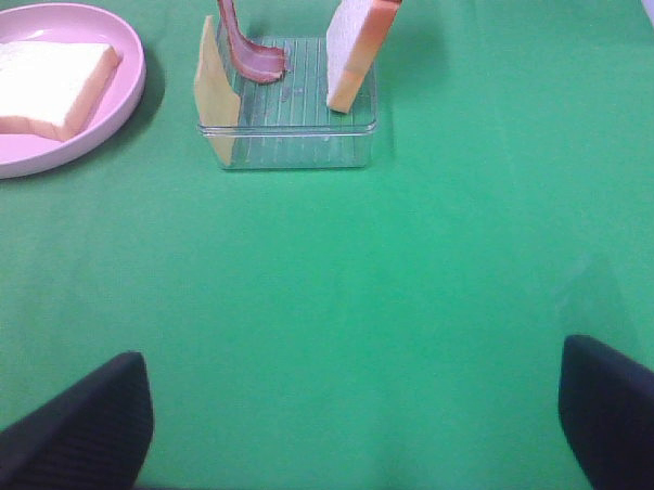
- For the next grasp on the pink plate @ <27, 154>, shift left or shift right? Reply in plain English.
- The pink plate @ <27, 154>? left.
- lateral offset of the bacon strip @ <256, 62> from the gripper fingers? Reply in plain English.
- 7.5 centimeters to the left, more or less.
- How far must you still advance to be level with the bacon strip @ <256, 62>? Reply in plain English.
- 42.8 centimeters or so.
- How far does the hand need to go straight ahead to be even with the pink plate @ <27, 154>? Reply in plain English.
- 33.8 centimeters forward.
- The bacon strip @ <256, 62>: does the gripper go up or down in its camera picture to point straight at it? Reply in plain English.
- Up, in the camera frame.
